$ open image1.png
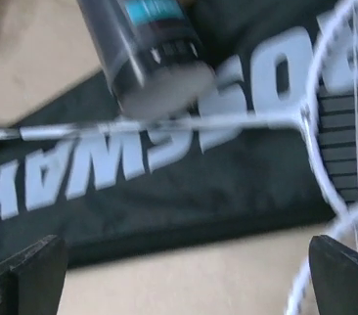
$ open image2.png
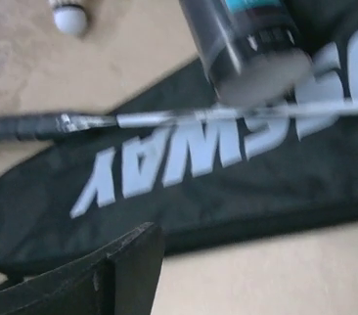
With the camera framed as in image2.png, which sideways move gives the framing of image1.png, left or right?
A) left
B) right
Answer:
B
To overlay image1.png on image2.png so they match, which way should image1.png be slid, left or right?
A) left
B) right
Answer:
B
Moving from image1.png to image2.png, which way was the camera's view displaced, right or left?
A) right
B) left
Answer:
B
